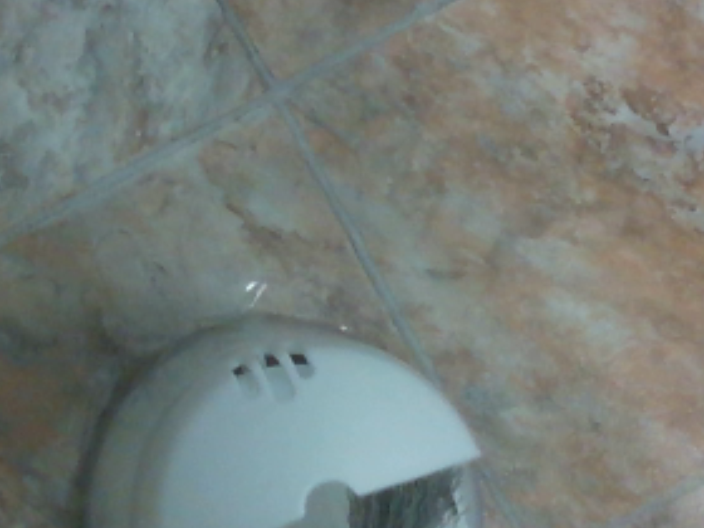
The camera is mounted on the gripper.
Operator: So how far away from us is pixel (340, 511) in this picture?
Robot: The camera's distance to pixel (340, 511) comes out to 0.380 m.
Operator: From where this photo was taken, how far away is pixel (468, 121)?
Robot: Measured from the camera, pixel (468, 121) is 0.587 m away.
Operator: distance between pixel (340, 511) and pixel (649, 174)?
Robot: In the real scene, pixel (340, 511) and pixel (649, 174) are separated by 0.259 m, point to point.
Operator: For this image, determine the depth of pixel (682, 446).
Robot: In this image, the depth of pixel (682, 446) is roughly 0.577 m.
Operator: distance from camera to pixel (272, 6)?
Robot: The range from the camera to pixel (272, 6) is 0.584 m.
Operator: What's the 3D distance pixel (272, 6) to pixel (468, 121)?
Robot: Measured point to point, pixel (272, 6) and pixel (468, 121) are 0.087 m apart.
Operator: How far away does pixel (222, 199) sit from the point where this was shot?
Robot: Relative to the camera, pixel (222, 199) sits at a depth of 0.574 m.
